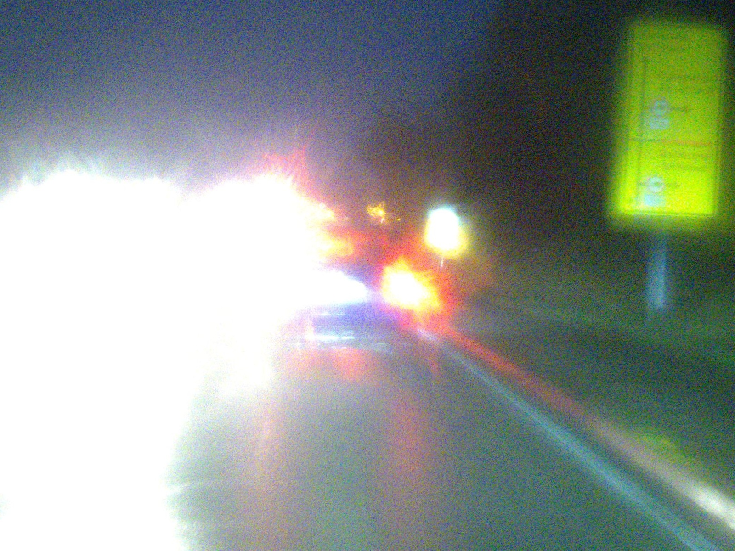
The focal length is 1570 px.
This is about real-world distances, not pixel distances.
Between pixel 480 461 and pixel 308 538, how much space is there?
132 inches

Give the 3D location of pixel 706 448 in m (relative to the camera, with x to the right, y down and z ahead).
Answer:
(2.41, 1.22, 11.21)

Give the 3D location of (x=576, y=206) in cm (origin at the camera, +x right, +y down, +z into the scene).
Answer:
(382, -125, 2882)

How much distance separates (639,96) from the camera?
28.6 meters

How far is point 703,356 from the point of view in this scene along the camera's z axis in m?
21.1

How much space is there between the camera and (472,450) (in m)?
11.8

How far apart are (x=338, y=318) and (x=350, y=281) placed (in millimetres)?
412

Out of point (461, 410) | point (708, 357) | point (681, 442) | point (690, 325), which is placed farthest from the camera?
point (690, 325)

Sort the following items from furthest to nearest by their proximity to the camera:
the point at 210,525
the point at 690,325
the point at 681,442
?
the point at 690,325 → the point at 681,442 → the point at 210,525

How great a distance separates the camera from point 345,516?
8730 millimetres

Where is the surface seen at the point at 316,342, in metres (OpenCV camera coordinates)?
(-0.55, 0.71, 16.81)

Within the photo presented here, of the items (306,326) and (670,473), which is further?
(306,326)

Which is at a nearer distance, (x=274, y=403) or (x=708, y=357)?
(x=274, y=403)

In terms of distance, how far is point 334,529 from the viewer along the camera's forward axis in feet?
27.7

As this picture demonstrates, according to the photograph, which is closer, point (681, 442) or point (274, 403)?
point (681, 442)

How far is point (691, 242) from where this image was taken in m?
28.6

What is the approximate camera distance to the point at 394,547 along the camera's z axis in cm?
793

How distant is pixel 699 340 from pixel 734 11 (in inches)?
298

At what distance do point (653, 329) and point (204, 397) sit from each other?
38.3ft

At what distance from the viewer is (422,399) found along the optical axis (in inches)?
655

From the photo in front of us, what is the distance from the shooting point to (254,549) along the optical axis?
307 inches

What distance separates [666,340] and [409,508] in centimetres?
1478

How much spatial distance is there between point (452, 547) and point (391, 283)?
8856 mm
